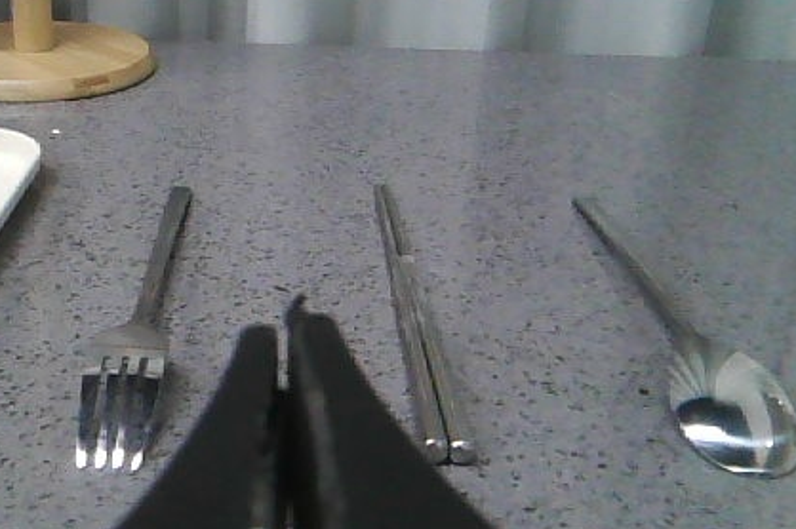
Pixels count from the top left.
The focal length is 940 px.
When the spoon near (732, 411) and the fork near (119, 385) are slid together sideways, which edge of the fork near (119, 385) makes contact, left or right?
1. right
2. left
1.
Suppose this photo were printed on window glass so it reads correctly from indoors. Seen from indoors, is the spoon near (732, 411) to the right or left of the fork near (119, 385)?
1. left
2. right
2.
